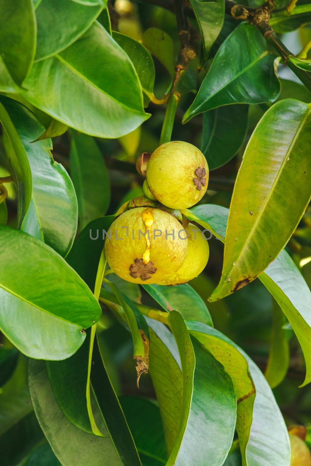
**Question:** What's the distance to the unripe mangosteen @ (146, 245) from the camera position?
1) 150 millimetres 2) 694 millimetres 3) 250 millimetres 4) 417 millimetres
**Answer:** 4

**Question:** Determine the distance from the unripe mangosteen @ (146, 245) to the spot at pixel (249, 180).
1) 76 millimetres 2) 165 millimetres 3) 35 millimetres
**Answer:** 1

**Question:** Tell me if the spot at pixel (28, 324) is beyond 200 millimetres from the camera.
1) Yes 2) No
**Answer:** 1

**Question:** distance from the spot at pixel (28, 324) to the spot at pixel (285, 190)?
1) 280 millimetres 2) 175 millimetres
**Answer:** 2

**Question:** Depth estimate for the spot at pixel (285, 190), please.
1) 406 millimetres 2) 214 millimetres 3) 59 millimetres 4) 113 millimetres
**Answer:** 1

